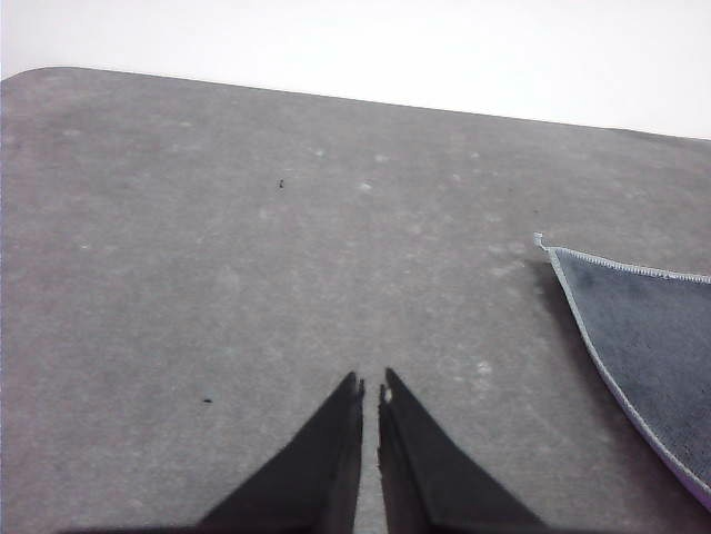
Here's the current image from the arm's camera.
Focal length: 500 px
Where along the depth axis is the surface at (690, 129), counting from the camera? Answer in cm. It's roughly 74.0 centimetres from the lens.
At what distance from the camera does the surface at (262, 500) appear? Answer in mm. The surface at (262, 500) sits about 73 millimetres away.
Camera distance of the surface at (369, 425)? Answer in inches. Approximately 4.5 inches.
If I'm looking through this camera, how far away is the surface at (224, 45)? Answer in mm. 664 millimetres.
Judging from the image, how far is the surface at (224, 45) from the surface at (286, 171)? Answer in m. The distance is about 0.287 metres.
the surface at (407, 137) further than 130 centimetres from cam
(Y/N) N
